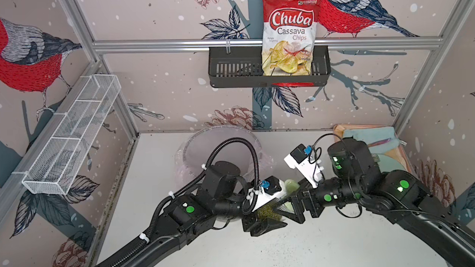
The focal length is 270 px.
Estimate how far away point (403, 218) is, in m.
0.45
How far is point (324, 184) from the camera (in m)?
0.57
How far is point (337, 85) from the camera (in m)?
1.12
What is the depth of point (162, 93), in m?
1.14
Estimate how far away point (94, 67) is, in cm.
96.2
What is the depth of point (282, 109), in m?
1.22
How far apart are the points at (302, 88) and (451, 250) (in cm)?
83.8
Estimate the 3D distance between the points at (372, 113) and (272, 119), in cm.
45.1
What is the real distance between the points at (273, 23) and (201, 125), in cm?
57.1
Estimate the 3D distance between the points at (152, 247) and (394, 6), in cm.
100.0
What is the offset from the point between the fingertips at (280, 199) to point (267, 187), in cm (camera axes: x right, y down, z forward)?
-3.6, -3.8, -7.2
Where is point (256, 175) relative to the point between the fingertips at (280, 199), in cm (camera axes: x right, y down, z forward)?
-5.8, -6.3, -7.2
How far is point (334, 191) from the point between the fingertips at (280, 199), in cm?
14.4
